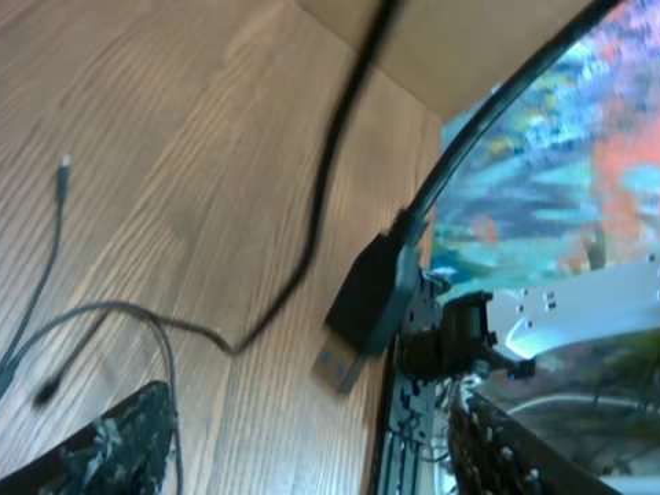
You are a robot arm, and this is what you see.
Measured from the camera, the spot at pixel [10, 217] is 40 cm away.
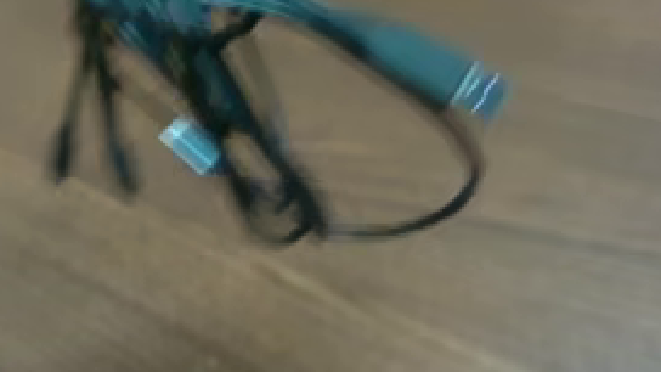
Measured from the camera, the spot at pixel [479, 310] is 49 cm away.
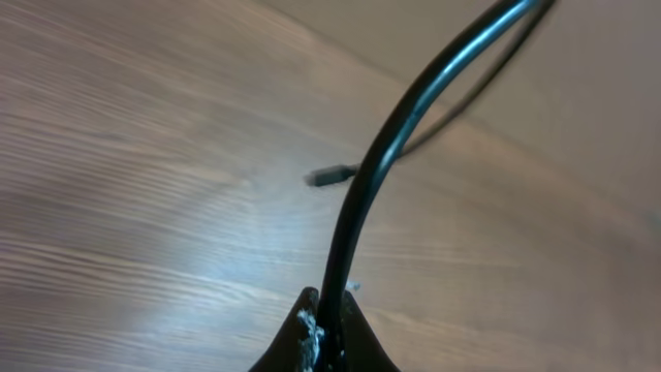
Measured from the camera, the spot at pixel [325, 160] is 48 cm away.
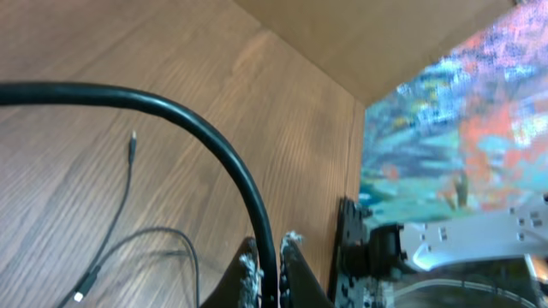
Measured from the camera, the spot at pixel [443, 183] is 115 cm away.
